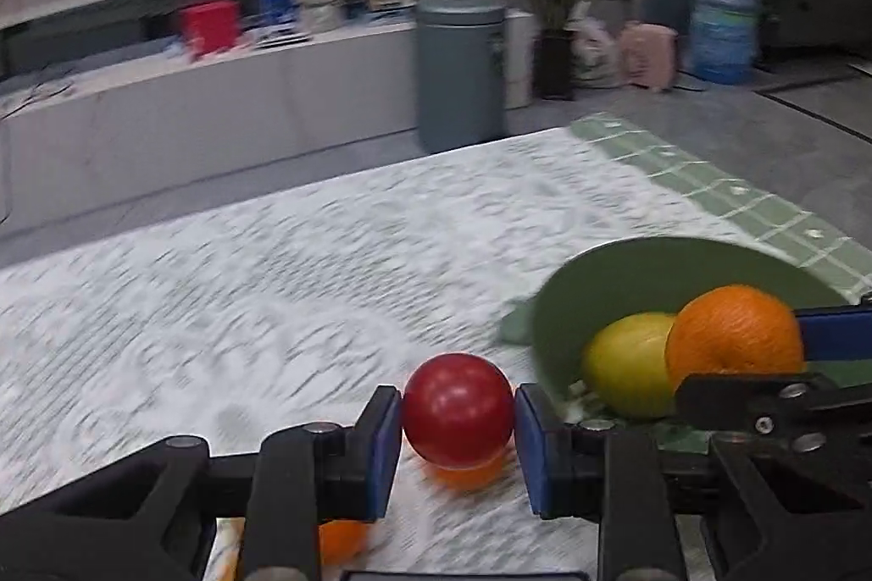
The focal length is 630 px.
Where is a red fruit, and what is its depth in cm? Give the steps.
Location: (458, 401)
Opposite edges: (458, 354), (458, 468)
Apparent size = 468 - 354 = 114 px
True size ~ 2.9 cm
Distance from the camera = focal length * true size / apparent size = 630 * 2.9 / 114 = 16.0 cm
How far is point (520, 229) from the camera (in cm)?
54.2
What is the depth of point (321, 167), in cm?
165.2
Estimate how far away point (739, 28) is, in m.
2.199
